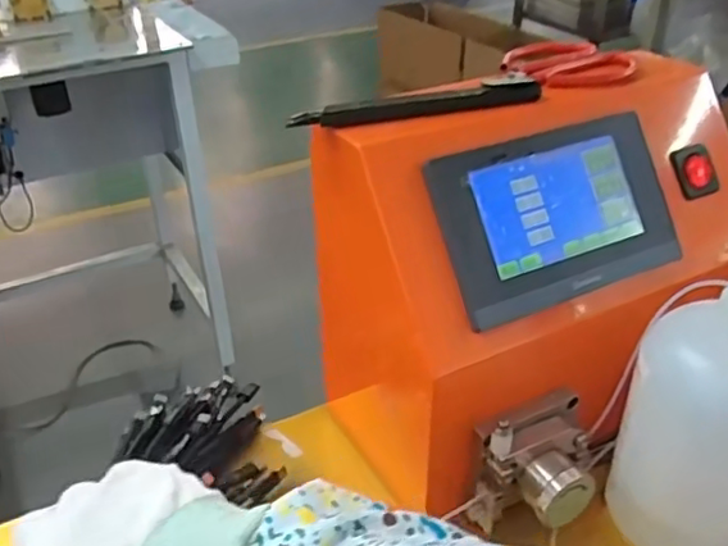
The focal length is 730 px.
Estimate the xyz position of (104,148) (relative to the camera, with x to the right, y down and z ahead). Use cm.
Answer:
(-51.0, -24.6, 143.1)

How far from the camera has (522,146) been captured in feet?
1.204

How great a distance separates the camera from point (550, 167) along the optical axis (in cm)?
37.0

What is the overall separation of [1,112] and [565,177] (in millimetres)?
1051

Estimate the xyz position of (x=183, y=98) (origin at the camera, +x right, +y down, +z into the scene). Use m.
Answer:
(-0.299, -0.291, 1.210)

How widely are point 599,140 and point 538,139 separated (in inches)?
1.57

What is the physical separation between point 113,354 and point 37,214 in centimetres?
77.8

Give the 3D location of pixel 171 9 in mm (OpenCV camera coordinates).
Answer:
(-371, -507, 1401)

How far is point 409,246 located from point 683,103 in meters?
0.197

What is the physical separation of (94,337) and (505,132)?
1617 mm

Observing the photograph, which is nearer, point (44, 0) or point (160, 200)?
point (44, 0)

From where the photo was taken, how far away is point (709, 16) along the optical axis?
6.641 feet

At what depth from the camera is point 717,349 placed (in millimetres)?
321

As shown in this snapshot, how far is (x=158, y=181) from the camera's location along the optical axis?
5.243 feet

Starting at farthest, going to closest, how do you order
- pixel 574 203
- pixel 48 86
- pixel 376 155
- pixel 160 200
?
pixel 160 200
pixel 48 86
pixel 574 203
pixel 376 155

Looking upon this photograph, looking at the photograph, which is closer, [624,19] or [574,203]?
[574,203]

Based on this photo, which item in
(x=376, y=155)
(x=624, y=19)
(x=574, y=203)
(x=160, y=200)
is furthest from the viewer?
(x=624, y=19)

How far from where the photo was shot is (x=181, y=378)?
62.20 inches

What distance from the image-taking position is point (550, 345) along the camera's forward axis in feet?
1.221

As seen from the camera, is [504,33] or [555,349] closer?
[555,349]

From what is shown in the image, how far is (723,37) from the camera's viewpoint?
2.024 meters

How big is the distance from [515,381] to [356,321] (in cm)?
9.8

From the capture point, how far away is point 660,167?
409 mm
